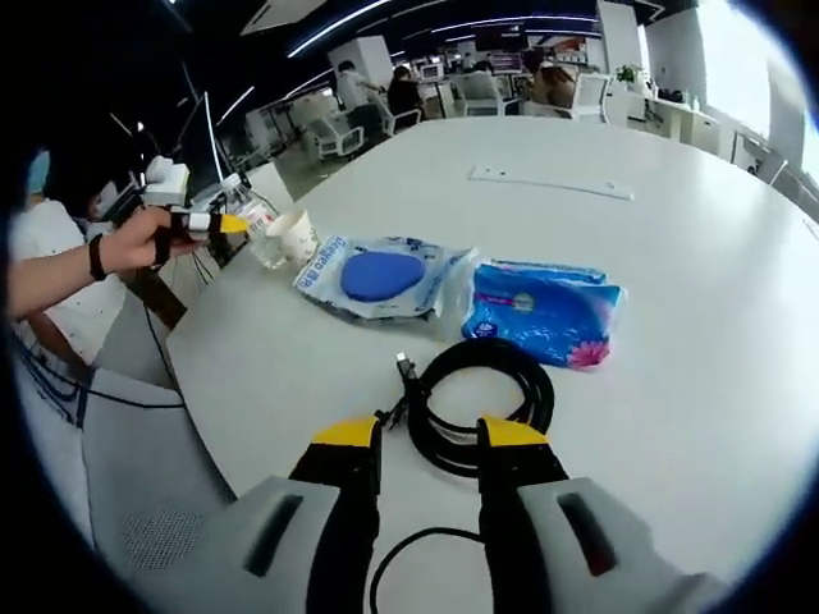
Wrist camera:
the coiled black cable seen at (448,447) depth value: 16.2 cm
